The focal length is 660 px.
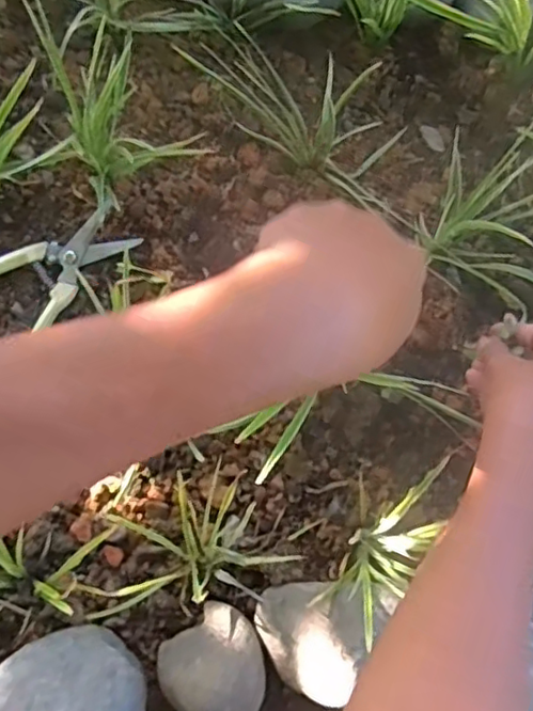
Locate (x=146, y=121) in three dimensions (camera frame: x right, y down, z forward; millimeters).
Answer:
(-122, -239, 651)

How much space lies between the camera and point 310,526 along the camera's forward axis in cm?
57.1

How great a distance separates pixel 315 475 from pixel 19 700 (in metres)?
0.277

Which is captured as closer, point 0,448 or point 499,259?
point 0,448

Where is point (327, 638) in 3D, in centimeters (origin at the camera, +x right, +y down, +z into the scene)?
(4.5, 20.9, 50.4)

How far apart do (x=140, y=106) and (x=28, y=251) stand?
192 mm

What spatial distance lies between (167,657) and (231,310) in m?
0.394

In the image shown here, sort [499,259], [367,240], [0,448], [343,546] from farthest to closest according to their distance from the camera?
[499,259]
[343,546]
[367,240]
[0,448]

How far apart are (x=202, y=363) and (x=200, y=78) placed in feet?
1.698

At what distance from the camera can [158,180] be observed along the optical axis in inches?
24.84

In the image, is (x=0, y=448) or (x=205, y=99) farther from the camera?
(x=205, y=99)

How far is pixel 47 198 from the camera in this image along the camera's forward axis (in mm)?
626

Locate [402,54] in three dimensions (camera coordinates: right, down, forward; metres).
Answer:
(0.144, -0.318, 0.679)

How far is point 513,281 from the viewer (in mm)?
616

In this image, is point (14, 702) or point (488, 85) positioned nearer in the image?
point (14, 702)

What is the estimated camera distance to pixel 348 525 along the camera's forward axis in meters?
0.566

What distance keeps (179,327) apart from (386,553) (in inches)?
14.45

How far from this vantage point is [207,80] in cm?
65.6

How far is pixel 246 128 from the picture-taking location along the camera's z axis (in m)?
0.652

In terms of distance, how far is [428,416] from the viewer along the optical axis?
1.908 feet

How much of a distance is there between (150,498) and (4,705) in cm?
17.7

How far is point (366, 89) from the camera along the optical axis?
0.666 metres

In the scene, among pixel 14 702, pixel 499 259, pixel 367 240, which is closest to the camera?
pixel 367 240
